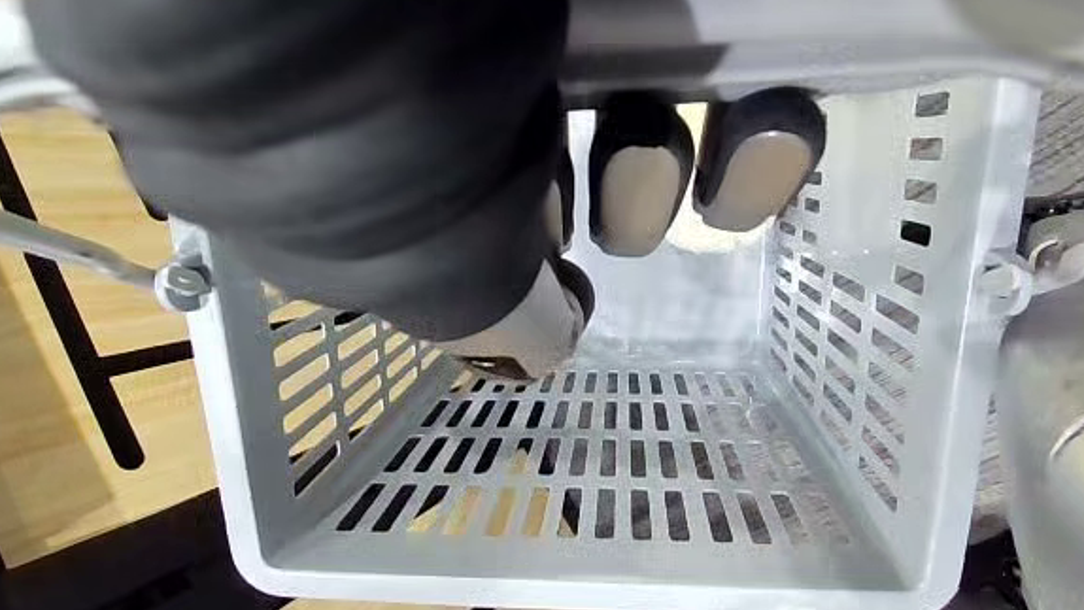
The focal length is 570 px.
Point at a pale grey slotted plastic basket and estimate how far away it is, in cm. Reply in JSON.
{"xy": [773, 463], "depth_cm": 29.1}
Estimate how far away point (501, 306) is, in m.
0.091
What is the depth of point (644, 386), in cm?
36.1
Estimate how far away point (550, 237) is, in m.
0.091
